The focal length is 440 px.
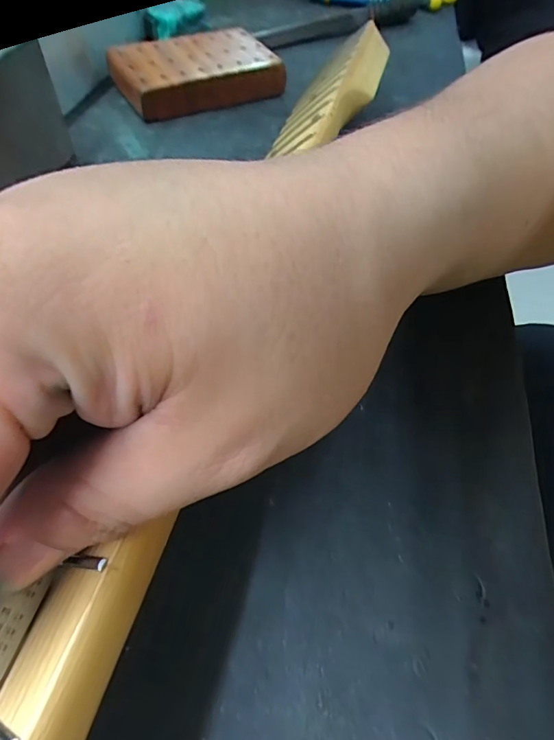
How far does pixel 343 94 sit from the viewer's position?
0.27 metres

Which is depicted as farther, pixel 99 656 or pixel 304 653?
pixel 304 653

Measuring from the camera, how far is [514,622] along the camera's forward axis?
16.2 cm

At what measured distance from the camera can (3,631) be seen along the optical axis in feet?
0.34

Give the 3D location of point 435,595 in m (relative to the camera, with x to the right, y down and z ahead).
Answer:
(0.060, 0.085, 0.166)

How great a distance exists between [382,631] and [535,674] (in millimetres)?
53

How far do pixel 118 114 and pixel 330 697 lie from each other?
381 millimetres

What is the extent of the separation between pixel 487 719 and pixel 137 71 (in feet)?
1.37

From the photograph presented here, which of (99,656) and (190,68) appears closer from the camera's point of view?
(99,656)

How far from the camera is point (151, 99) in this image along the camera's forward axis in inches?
12.48

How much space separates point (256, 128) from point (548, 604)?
0.34 m

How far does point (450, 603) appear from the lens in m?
0.17

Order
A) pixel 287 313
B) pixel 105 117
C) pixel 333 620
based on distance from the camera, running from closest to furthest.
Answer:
pixel 287 313 → pixel 333 620 → pixel 105 117

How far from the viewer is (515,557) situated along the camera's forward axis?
175 millimetres

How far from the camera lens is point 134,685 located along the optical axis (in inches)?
5.55

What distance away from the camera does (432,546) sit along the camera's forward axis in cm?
17.5

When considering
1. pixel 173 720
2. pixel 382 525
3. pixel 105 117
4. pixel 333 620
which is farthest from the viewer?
pixel 105 117

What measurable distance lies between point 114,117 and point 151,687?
35.7 centimetres

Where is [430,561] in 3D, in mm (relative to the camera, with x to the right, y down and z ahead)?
(60, 74, 172)

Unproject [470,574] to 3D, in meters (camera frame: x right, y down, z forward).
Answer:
(0.075, 0.079, 0.171)

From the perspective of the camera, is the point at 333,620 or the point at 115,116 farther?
the point at 115,116

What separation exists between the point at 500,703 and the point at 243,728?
86mm

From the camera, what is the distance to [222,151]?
1.033 ft
